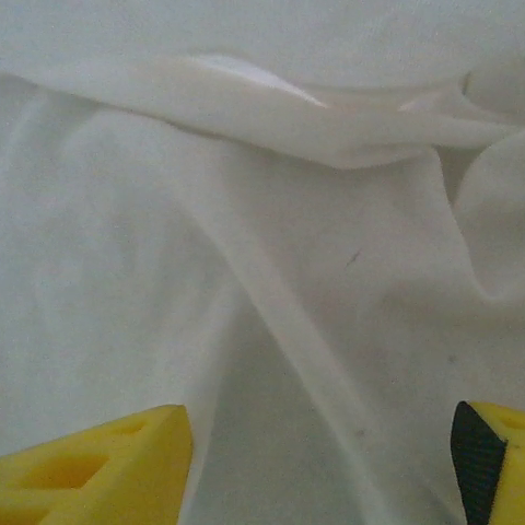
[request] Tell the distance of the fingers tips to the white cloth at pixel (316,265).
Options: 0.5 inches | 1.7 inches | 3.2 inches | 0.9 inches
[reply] 1.7 inches
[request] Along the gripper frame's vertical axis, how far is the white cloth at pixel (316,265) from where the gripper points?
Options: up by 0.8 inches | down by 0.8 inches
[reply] up by 0.8 inches
